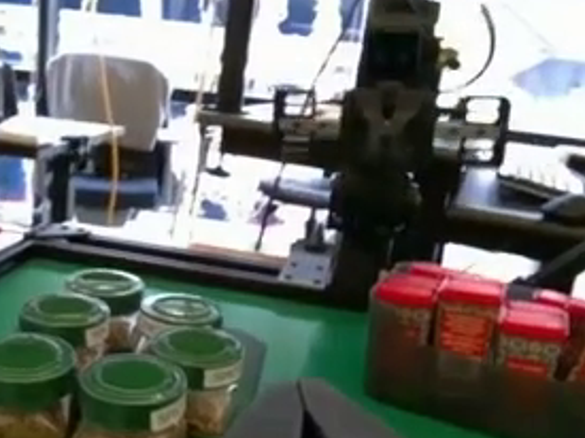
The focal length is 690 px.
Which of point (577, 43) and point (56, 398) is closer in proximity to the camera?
point (56, 398)

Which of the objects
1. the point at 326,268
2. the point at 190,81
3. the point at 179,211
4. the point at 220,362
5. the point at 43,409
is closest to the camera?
the point at 43,409

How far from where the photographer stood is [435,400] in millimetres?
516

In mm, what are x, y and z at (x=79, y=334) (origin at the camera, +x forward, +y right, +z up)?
(322, -103, -56)

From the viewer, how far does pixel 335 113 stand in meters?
0.58

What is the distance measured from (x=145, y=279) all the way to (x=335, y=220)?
0.21 meters

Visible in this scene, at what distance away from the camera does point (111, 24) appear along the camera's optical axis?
336.1 cm

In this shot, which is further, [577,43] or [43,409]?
[577,43]

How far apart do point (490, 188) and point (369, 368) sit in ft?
2.43

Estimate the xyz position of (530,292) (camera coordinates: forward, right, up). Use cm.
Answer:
(57.8, 19.4, -6.2)

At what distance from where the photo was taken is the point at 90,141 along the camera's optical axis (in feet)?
7.56

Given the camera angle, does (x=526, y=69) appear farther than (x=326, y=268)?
Yes

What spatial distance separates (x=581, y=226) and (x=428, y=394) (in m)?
0.64

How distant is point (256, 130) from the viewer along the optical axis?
1106mm

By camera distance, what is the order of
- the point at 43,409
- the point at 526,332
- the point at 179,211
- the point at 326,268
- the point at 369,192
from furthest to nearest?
the point at 179,211 → the point at 326,268 → the point at 369,192 → the point at 526,332 → the point at 43,409

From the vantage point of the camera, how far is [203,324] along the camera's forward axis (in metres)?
0.35

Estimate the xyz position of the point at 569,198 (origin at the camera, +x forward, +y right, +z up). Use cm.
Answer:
(107.8, 41.2, 2.7)

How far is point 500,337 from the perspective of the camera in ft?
1.62

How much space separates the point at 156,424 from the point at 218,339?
70 mm

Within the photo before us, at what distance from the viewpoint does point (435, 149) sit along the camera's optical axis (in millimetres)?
576

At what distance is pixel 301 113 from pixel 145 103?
2442 mm

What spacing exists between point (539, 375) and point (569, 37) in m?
3.00

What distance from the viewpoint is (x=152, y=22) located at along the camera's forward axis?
3.34m
